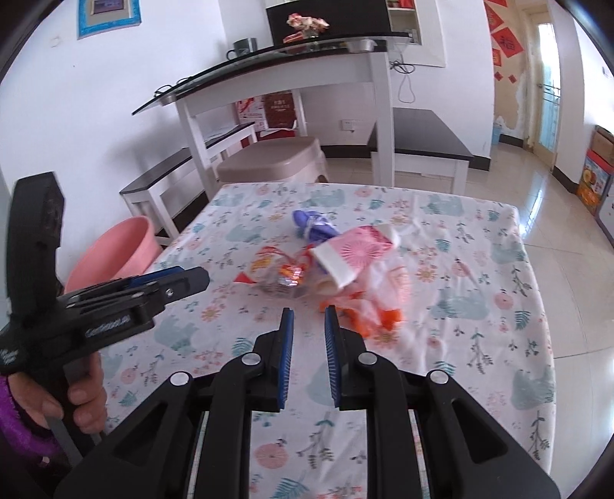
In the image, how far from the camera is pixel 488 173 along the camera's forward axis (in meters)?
1.374

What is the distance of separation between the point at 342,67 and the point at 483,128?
4.935 feet

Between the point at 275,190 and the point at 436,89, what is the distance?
1543mm

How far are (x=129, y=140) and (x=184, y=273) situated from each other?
1.252 metres

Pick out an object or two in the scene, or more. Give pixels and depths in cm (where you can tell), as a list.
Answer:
- beige plastic stool (273, 159): 59.0 cm
- glossy tiled floor (552, 214)

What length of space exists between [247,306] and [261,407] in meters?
0.172

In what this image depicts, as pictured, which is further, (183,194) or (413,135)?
(183,194)

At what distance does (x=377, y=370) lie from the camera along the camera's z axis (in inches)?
2.77

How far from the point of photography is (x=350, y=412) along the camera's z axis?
141 millimetres

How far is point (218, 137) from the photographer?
117.4 centimetres

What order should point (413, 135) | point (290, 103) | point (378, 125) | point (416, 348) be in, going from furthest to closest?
point (290, 103) → point (413, 135) → point (378, 125) → point (416, 348)

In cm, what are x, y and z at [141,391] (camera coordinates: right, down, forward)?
(-16.4, 13.6, 15.9)

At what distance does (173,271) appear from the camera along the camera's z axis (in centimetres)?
18.3

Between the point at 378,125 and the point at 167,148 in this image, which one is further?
the point at 167,148

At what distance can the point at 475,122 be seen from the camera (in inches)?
46.42

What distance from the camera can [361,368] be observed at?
0.073 m

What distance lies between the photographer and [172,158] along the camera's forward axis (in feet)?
3.474

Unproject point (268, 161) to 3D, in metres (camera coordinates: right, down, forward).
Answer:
(-0.103, -0.242, 0.586)
